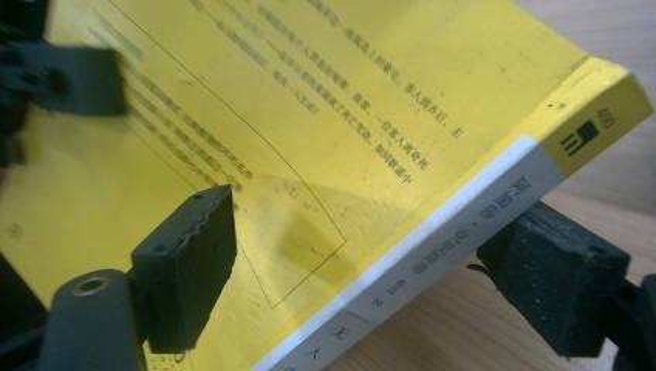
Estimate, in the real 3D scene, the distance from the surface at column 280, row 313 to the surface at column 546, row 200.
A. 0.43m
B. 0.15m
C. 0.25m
B
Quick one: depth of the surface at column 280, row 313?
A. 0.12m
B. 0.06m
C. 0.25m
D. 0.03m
A
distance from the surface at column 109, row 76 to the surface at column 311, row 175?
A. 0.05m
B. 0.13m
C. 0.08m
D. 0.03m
C
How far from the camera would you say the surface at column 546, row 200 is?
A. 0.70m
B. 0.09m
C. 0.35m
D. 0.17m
D
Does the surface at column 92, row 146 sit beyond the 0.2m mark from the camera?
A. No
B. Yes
A
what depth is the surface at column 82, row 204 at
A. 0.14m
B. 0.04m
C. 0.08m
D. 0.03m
A
